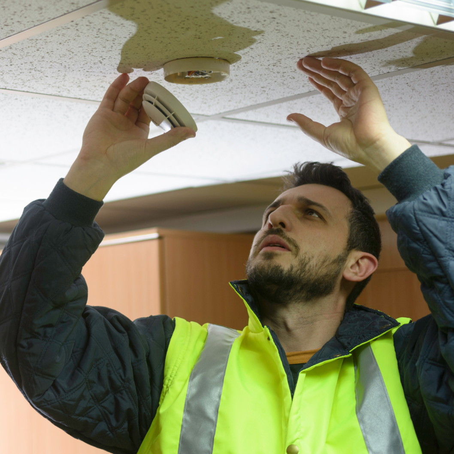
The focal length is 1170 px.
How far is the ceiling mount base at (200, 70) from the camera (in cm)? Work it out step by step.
Endpoints: (163, 70), (229, 70)
Real size ≈ 9.4 cm
Apparent size = 229 - 163 = 66 px
Depth = focal length × real size / apparent size = 1170 × 9.4 / 66 = 166.6 cm
